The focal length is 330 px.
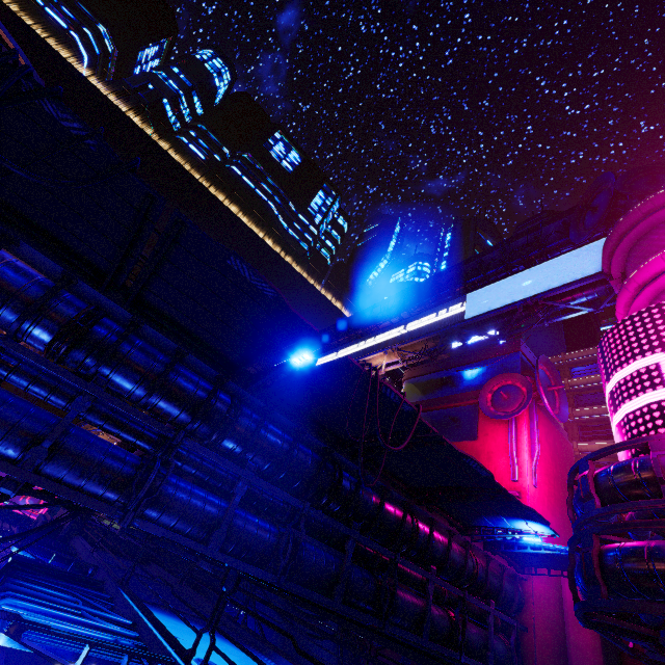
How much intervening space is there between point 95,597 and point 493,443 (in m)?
25.4

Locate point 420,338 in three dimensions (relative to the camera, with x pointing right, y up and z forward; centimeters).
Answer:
(999, -65, 3784)

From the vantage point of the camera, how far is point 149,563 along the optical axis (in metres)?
16.7

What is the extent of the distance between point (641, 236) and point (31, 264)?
1126 inches

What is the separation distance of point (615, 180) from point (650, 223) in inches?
198

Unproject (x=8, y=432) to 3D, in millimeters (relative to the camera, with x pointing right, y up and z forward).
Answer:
(-7350, -2277, 7551)

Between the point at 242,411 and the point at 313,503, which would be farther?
the point at 313,503

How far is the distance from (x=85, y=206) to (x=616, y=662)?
3136 cm

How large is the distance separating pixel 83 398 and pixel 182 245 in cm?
472

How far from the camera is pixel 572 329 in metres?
62.2

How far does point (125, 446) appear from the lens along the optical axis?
35938mm

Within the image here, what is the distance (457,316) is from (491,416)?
42.0 feet

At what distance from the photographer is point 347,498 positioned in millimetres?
12992

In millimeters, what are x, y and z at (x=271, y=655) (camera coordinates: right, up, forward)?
(-1512, -8028, 8273)

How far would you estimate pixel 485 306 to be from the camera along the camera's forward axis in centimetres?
3309

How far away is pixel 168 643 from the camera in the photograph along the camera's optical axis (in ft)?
18.2

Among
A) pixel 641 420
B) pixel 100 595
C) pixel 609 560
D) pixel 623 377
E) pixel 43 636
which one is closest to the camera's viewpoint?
pixel 43 636

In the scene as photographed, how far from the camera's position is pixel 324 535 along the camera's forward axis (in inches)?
502

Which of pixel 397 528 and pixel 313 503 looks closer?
pixel 313 503

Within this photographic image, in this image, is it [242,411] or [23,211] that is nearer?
[23,211]

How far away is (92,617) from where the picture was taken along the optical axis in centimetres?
608

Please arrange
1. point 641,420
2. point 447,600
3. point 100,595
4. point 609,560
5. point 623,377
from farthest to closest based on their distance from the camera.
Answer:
point 447,600, point 623,377, point 641,420, point 609,560, point 100,595

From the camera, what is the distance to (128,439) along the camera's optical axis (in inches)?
382
